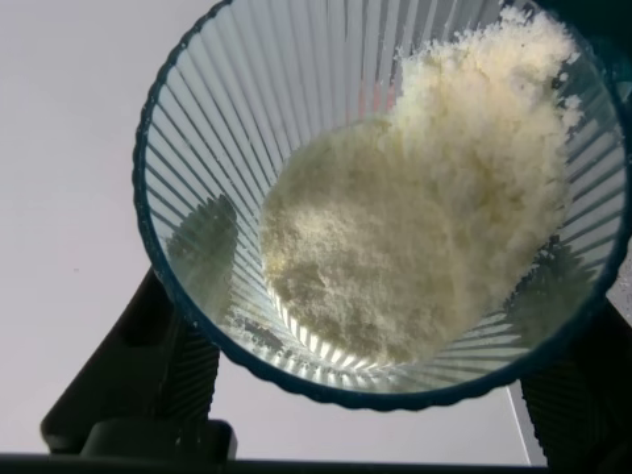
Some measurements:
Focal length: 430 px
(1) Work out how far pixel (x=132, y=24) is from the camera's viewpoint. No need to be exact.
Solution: 36 cm
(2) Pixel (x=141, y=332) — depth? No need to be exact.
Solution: 9 cm
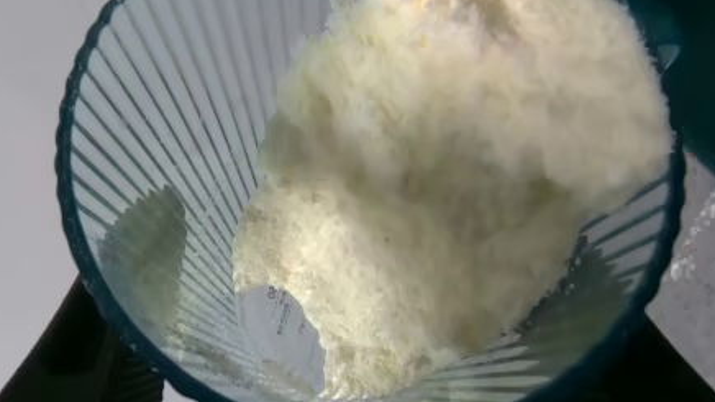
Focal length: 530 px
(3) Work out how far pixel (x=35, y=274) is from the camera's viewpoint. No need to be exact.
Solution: 42 cm
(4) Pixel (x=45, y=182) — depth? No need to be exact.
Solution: 40 cm
